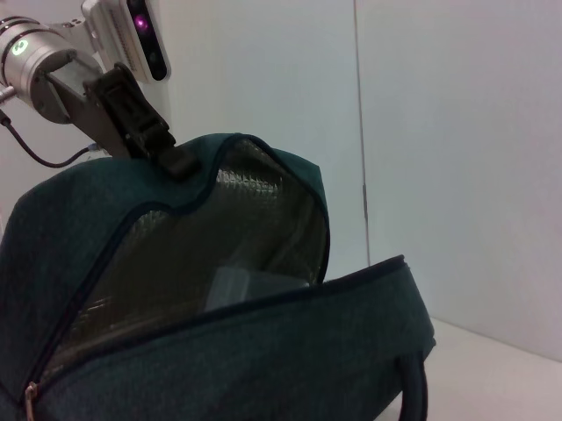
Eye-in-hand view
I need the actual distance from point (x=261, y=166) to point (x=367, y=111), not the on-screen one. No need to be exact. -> 13 inches
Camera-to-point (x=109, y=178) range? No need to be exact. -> 10 inches
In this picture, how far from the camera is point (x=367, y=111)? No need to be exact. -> 24 inches
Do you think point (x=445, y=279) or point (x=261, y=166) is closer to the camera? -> point (x=261, y=166)
